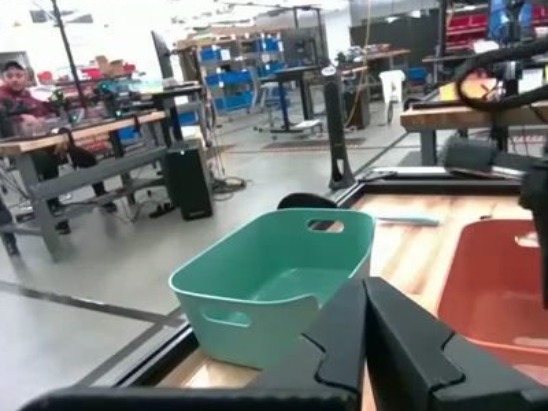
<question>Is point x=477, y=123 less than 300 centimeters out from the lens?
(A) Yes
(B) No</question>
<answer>(A)</answer>
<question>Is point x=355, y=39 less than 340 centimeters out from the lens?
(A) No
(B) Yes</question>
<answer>(A)</answer>
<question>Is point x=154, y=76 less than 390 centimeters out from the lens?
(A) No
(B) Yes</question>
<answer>(A)</answer>
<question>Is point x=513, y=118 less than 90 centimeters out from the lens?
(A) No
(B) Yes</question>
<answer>(A)</answer>
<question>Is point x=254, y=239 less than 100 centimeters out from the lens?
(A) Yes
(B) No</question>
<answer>(A)</answer>
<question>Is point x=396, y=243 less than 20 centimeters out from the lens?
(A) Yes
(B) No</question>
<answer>(B)</answer>
